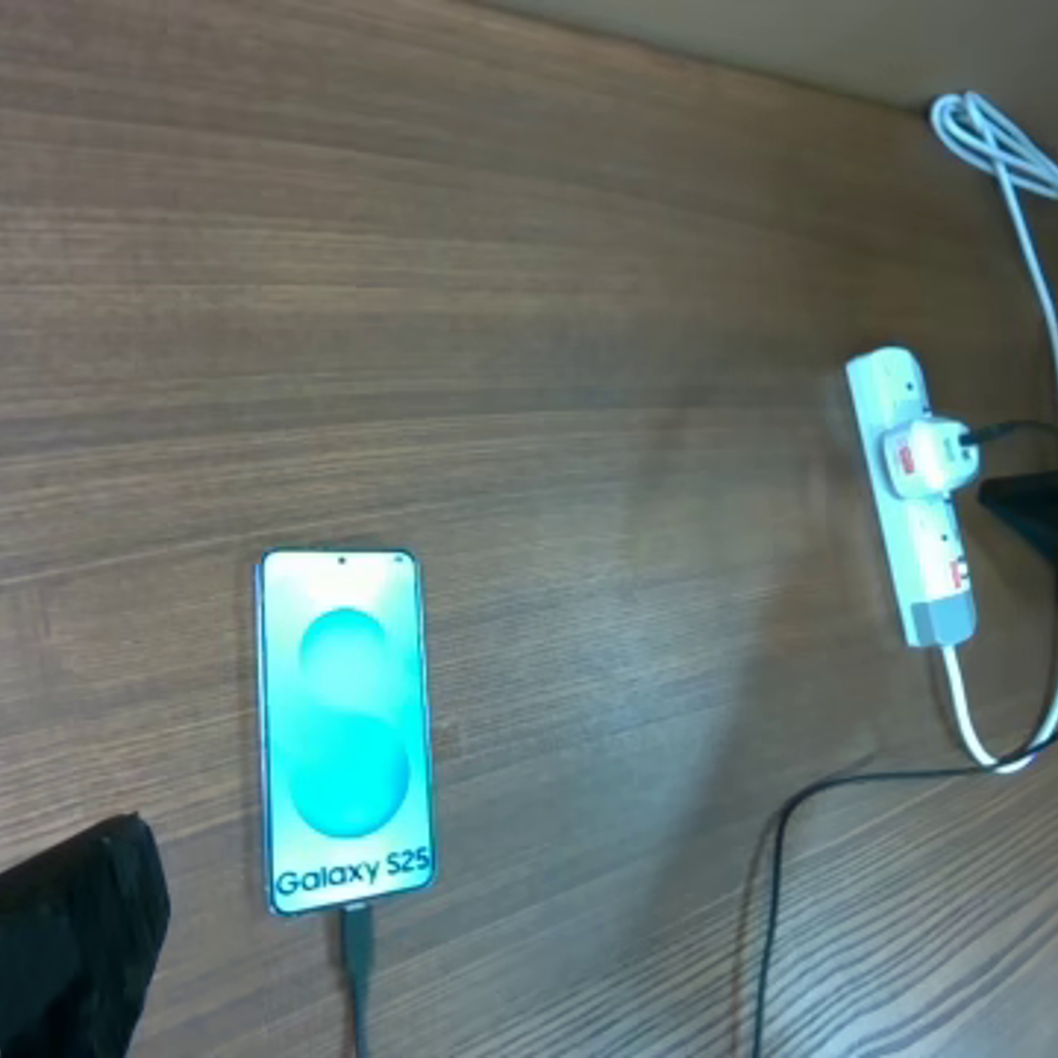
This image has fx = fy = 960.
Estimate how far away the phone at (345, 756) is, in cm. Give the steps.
True size ≈ 14.3 cm
Endpoints: (337, 551), (351, 900)
Size in pixels = √((351 - 337)² + (900 - 551)²) = 349 px
Depth = focal length × true size / size in pixels = 960 × 14.3 / 349 = 39.3 cm
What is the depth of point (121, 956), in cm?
8.8
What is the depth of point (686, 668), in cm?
51.8
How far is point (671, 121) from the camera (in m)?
0.59
